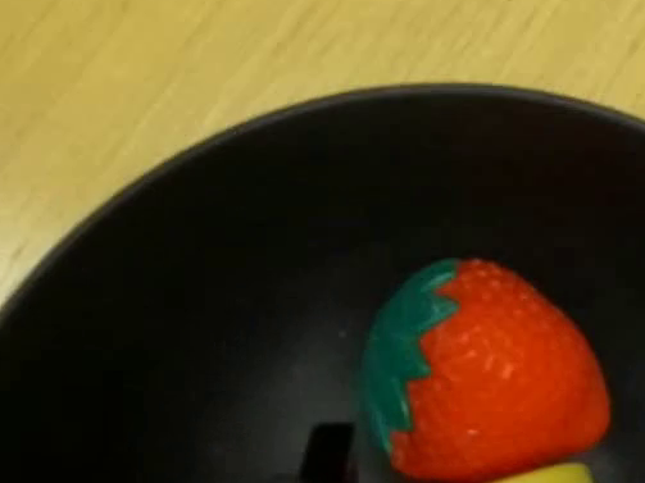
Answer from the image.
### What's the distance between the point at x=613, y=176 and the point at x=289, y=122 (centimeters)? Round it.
about 6 cm

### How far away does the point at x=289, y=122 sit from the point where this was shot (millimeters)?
about 152 mm

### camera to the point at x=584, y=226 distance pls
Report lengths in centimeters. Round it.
about 18 cm

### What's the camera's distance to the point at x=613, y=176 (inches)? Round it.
about 6 in

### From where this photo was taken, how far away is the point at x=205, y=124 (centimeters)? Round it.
about 22 cm

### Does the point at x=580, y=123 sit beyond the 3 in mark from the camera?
yep

